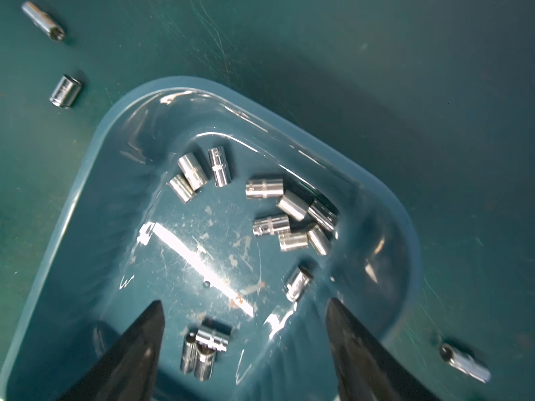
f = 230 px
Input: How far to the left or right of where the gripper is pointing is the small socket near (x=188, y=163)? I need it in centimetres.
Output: left: 3.7
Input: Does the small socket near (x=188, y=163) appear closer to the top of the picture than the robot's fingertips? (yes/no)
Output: Yes
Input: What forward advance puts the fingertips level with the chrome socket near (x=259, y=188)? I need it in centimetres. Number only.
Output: 7.8
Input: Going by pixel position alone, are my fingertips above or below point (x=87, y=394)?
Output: Above
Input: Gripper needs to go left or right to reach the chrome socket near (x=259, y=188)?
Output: right
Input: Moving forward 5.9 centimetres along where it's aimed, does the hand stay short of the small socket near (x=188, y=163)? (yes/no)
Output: Yes
